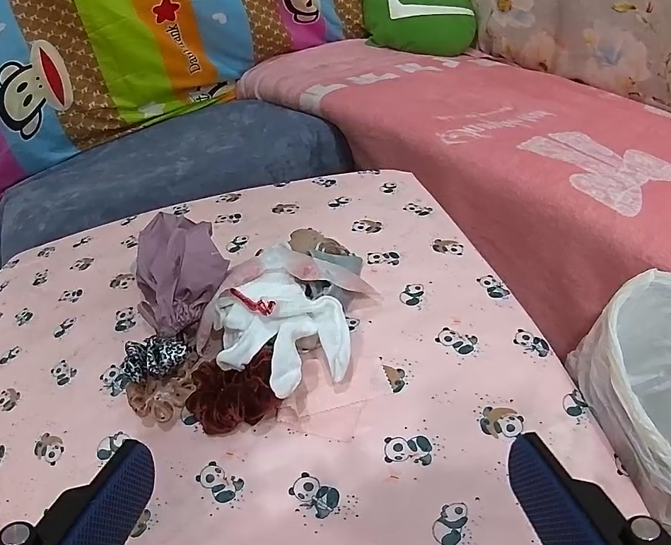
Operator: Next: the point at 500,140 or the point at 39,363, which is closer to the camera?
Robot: the point at 39,363
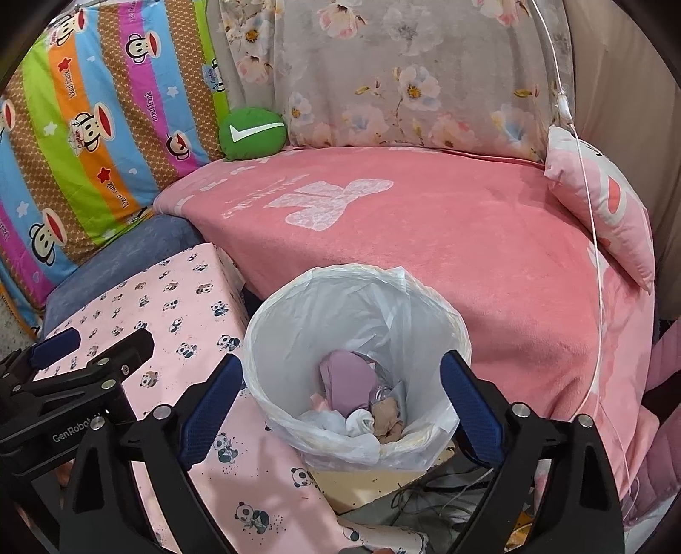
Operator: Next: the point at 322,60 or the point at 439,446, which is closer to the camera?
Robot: the point at 439,446
